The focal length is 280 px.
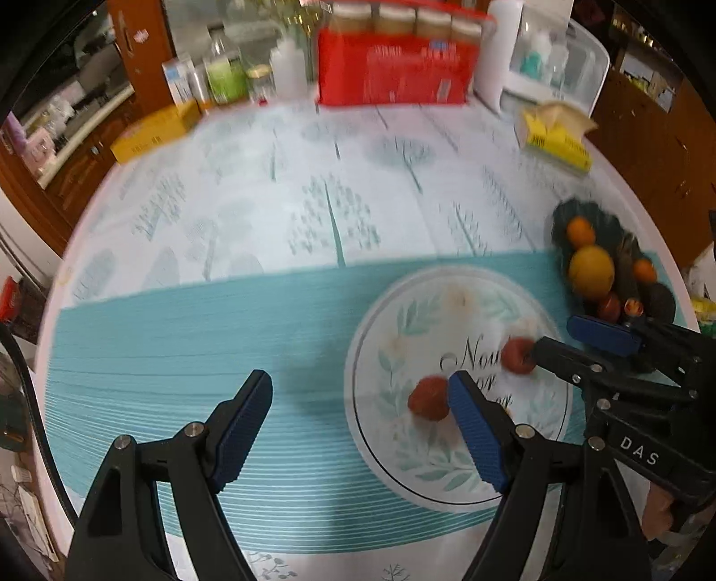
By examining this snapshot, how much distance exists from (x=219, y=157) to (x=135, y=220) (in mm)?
148

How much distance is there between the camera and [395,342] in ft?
0.671

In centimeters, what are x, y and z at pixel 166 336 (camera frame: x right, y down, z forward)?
(-16.8, 3.0, 20.1)

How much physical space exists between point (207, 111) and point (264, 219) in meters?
0.405

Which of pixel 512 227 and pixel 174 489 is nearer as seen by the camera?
pixel 174 489

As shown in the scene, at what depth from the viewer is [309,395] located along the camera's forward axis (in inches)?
7.32

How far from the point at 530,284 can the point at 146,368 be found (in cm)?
36.6

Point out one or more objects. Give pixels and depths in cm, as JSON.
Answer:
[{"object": "plate", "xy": [447, 286], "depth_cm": 22.7}]

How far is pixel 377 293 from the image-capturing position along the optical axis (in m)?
0.222

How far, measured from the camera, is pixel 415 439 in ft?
0.565

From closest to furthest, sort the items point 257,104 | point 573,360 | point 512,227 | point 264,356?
point 573,360
point 264,356
point 512,227
point 257,104

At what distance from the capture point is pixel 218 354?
197 mm

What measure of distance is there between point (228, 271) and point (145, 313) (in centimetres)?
9.9

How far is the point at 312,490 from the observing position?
0.155 meters

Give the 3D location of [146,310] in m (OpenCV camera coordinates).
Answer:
(-0.206, 0.008, 0.212)

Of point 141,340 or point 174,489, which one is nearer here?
point 174,489

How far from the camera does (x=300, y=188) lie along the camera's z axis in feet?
0.915

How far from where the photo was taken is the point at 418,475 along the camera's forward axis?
16.0cm
